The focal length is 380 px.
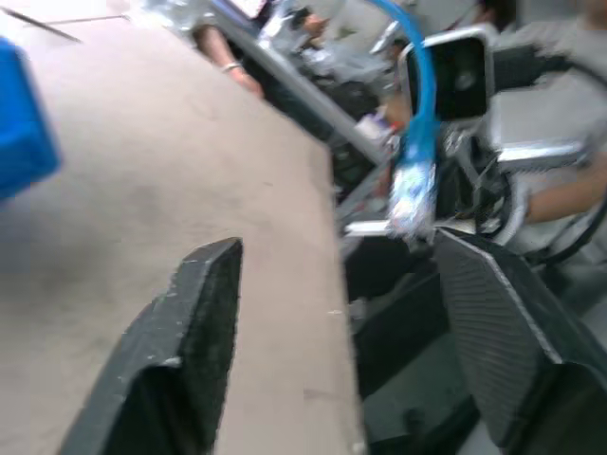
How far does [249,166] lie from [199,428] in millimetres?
393

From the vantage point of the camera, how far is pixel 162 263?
10.00 inches

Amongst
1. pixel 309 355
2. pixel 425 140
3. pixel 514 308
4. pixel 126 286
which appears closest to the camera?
pixel 514 308

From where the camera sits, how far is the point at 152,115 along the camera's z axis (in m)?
0.375

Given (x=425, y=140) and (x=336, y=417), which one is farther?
(x=336, y=417)

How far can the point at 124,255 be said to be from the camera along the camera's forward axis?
240 mm

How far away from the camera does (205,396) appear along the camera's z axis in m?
0.067

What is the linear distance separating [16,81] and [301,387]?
0.753 feet

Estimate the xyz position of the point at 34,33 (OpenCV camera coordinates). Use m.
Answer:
(-0.247, -0.180, 0.339)

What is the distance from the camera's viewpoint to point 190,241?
0.931ft

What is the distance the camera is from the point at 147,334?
0.063 metres

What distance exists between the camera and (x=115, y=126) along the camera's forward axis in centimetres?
32.0

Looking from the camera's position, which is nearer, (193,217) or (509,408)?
(509,408)

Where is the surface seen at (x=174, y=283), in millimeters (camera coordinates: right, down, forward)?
(-26, 11, 74)

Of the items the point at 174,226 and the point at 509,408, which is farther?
the point at 174,226

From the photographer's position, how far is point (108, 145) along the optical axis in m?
0.295

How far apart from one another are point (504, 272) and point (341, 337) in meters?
0.260

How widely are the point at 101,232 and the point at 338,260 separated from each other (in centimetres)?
24.6

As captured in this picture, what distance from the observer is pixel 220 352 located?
2.99 inches

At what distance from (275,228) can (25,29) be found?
290 mm

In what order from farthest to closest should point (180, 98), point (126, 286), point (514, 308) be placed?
point (180, 98) → point (126, 286) → point (514, 308)

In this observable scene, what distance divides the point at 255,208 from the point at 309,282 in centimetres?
9.6

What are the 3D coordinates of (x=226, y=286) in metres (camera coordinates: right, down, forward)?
(-0.017, 0.012, 0.080)
